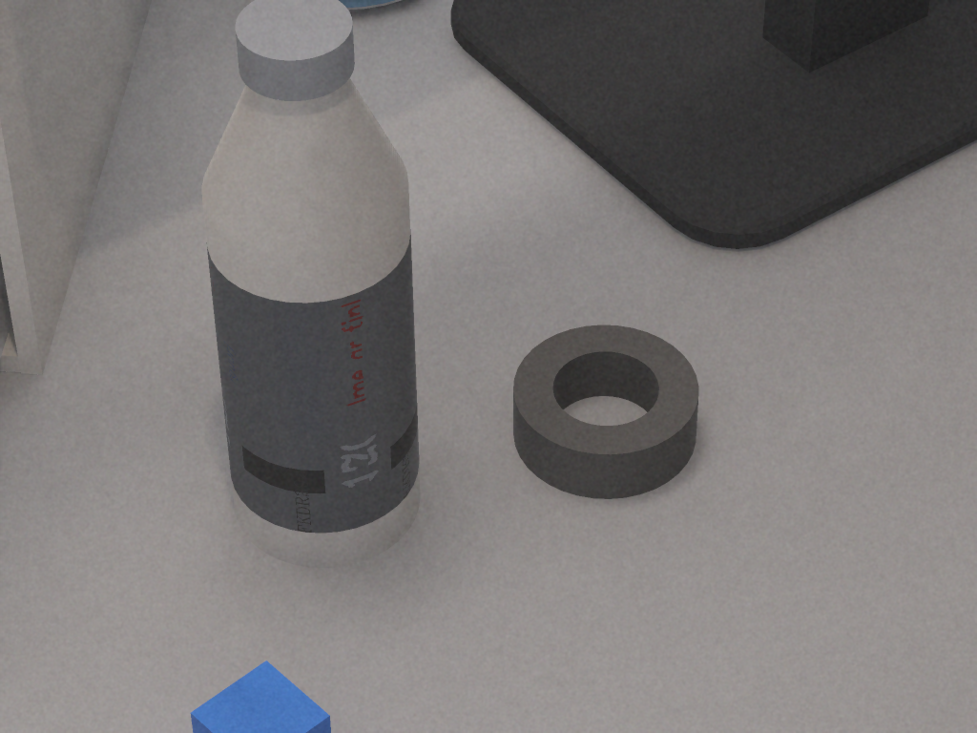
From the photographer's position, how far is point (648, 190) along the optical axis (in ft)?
3.023

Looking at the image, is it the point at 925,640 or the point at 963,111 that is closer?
the point at 925,640

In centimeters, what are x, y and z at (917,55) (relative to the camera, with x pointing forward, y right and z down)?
(97.0, 14.9, -10.8)

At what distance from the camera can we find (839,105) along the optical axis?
37.41 inches

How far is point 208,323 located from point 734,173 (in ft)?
0.596

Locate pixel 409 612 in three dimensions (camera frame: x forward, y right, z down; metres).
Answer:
(0.800, -0.023, 0.071)

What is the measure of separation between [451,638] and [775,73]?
0.270m

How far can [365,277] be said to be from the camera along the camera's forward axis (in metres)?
0.741

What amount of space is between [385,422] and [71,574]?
0.107 m

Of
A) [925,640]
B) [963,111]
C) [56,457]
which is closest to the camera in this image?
[925,640]

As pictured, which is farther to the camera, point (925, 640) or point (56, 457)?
point (56, 457)

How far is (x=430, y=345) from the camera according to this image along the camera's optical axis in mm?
880

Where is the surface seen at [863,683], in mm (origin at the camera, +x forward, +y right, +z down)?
(780, 105, 89)

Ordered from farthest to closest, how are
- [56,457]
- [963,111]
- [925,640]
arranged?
[963,111], [56,457], [925,640]

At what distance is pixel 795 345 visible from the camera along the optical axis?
2.884 feet

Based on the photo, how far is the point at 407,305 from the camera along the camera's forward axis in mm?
768

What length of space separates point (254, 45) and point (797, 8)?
0.986 feet

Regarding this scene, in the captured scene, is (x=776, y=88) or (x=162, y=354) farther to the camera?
(x=776, y=88)

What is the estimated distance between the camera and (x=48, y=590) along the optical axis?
0.807m

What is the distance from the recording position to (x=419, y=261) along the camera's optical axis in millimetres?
910

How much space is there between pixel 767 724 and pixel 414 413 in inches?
5.27

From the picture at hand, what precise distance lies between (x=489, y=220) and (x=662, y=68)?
0.301ft

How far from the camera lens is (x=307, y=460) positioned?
0.782 metres
